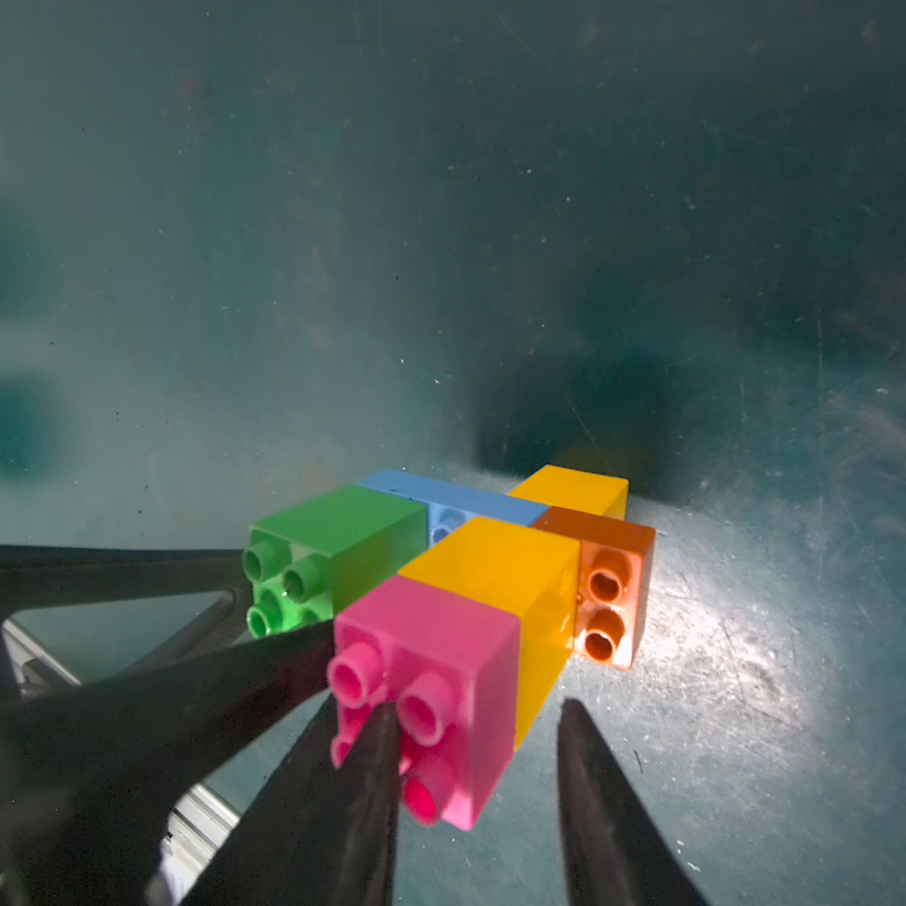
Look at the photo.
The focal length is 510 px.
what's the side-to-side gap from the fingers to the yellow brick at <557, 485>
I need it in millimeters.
30 millimeters right
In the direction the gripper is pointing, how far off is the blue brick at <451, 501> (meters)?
0.067 meters
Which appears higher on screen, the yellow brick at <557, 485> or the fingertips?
The yellow brick at <557, 485>
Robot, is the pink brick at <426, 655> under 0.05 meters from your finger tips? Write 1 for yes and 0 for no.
1
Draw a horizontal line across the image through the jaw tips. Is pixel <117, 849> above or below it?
Below
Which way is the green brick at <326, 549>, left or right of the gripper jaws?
Left
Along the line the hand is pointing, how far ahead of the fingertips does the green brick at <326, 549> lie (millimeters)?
39 millimeters
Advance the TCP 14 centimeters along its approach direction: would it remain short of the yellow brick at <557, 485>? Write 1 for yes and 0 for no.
0
